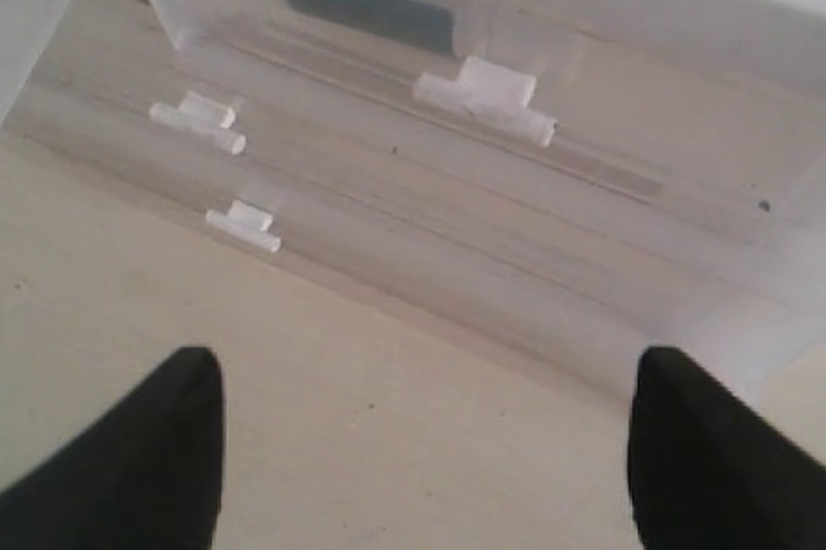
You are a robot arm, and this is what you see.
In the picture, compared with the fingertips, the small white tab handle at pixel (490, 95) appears higher.
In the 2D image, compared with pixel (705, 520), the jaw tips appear higher.
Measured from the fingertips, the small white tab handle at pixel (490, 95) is 7.9 centimetres away.
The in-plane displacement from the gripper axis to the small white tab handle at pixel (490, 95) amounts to 1.3 centimetres right and 2.2 centimetres up.
